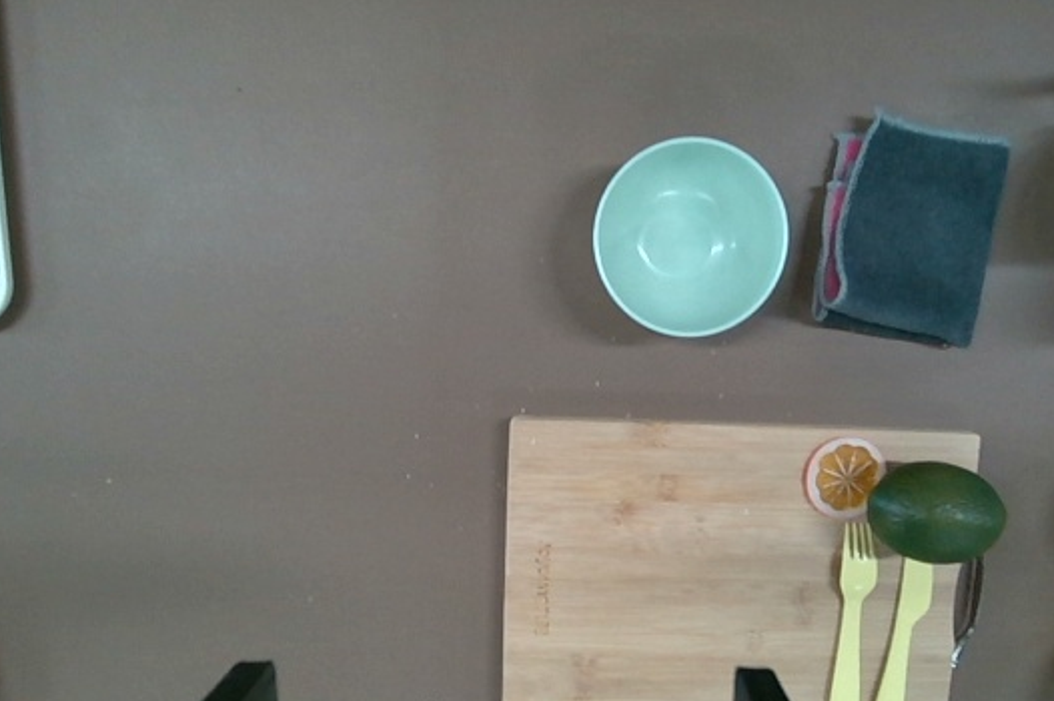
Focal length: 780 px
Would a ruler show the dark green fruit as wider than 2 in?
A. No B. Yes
B
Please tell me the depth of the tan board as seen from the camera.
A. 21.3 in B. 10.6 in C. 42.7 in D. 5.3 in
A
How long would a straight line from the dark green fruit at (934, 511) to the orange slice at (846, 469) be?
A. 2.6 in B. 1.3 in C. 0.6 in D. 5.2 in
A
